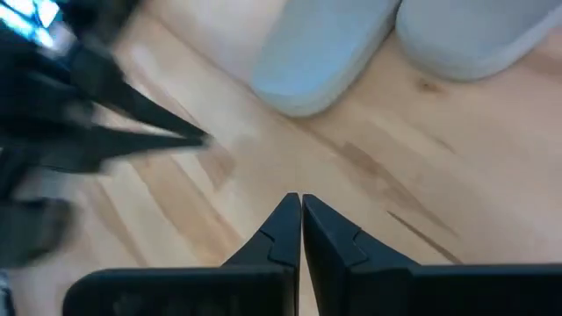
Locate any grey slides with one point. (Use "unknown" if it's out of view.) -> (x=325, y=44)
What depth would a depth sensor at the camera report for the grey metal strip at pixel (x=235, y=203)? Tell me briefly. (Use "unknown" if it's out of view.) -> unknown
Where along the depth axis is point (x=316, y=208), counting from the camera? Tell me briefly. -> It's roughly 90 mm from the lens.
